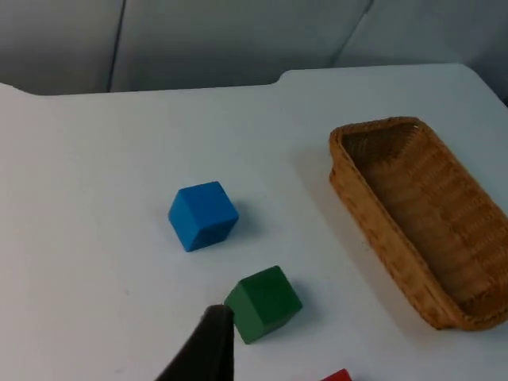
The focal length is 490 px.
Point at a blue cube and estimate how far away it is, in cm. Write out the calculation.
Position in the image: (202, 216)
Edges: (174, 229), (230, 199)
Apparent size = sqrt((230 - 174)^2 + (229 - 199)^2) = 64 px
Real size: about 6.9 cm
Distance = focal length * real size / apparent size = 490 * 6.9 / 64 = 52.8 cm
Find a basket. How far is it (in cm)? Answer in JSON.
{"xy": [413, 214], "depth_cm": 68.6}
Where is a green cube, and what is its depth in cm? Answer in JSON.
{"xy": [263, 303], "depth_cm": 46.0}
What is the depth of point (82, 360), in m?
0.42
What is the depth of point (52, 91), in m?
0.68
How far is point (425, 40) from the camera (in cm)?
94.9
